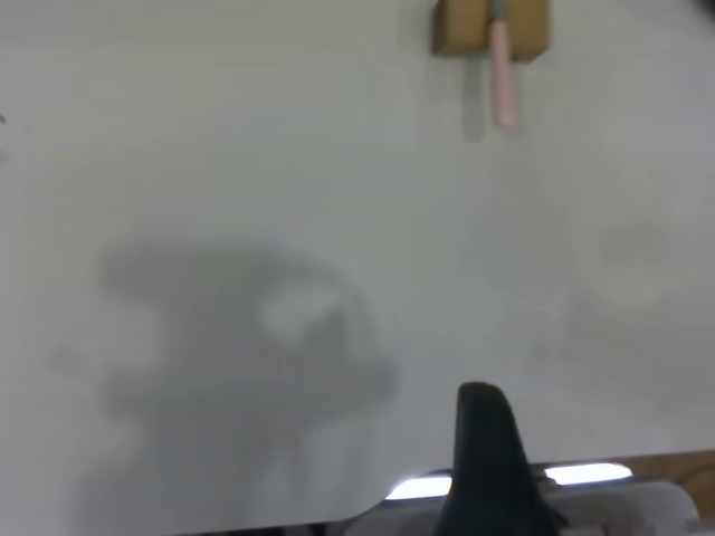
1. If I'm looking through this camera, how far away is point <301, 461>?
It's about 14.7 in away.
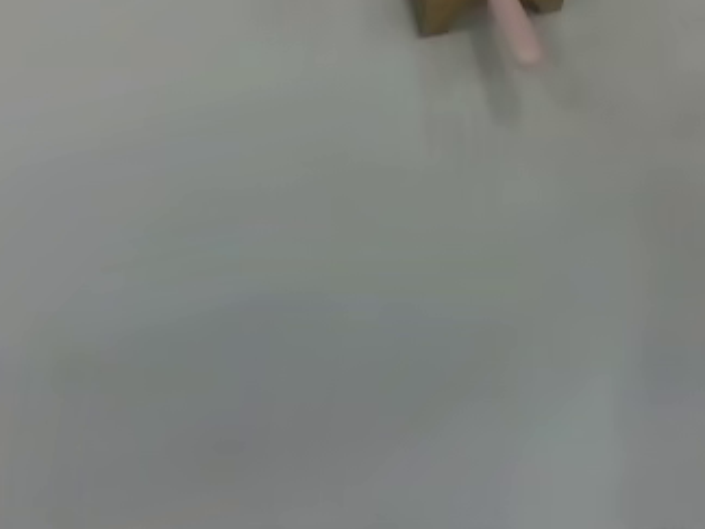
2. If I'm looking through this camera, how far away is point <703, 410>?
It's about 18.2 in away.
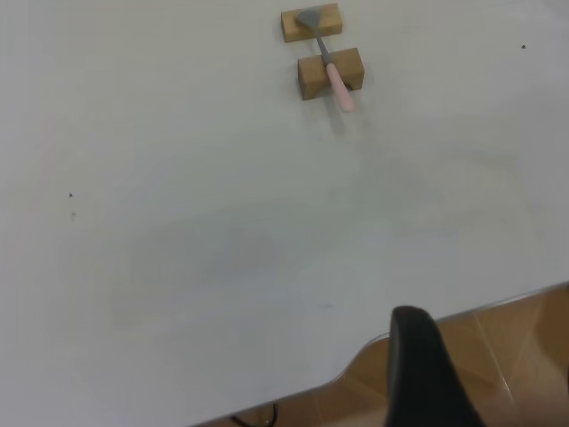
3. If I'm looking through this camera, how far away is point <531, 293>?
It's about 17.7 in away.
